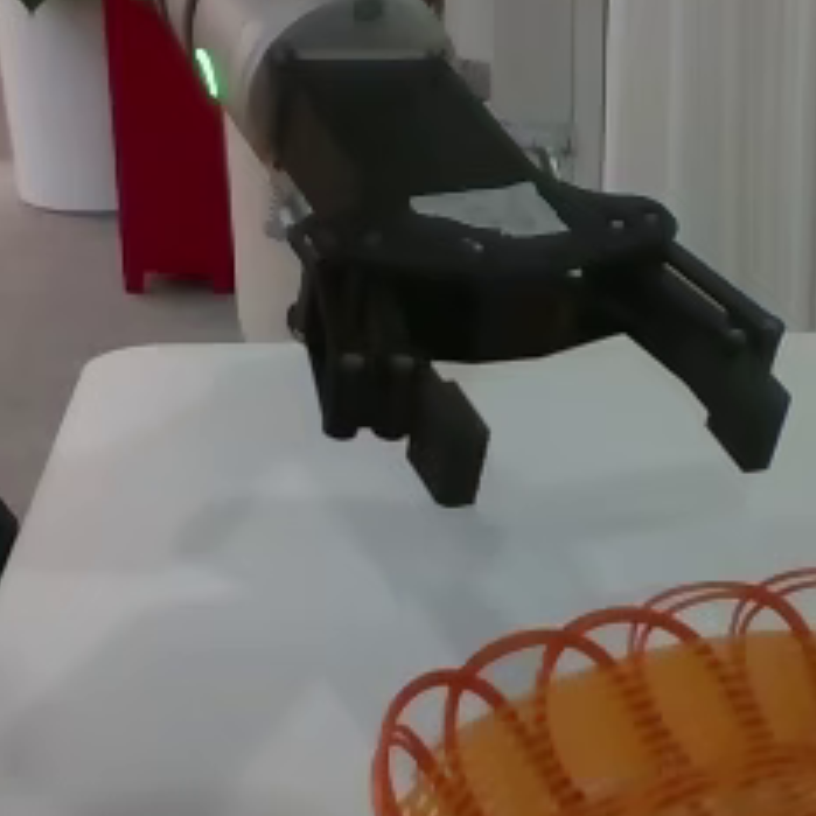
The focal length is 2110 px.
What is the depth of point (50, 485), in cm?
70.4
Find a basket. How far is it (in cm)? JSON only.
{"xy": [695, 814], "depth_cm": 49.2}
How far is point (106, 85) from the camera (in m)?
3.523
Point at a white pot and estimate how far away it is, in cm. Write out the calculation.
Position in the image: (57, 43)
Edges: (46, 1), (62, 207)
Apparent size = sqrt((62 - 46)**2 + (207 - 1)**2) = 207 px
Physical size ~ 34.3 cm
Depth = focal length * physical size / apparent size = 2110 * 34.3 / 207 = 349.6 cm
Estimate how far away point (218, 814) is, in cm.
50.9
